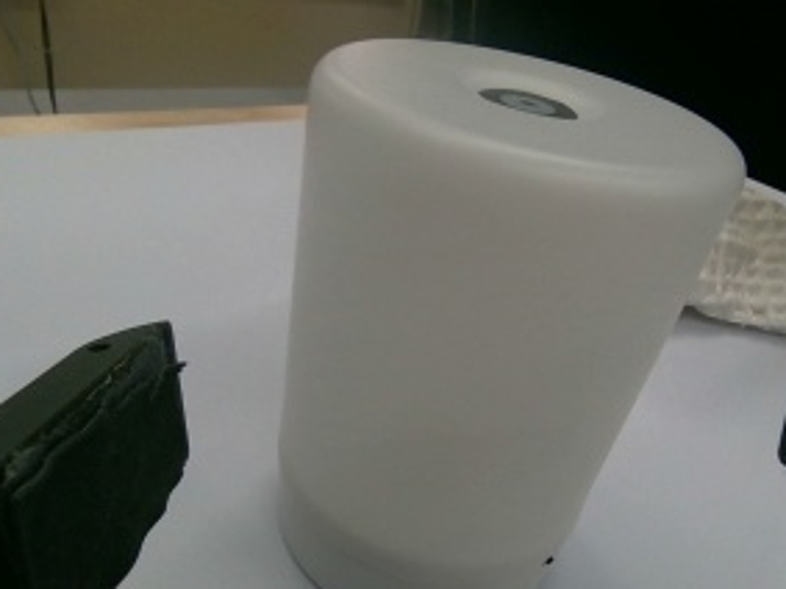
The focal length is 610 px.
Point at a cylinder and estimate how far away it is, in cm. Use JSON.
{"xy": [484, 334], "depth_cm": 10.3}
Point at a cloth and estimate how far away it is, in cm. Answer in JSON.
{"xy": [762, 262], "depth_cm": 31.3}
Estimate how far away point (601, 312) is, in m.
0.103
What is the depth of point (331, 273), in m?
0.113
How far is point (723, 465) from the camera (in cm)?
22.4
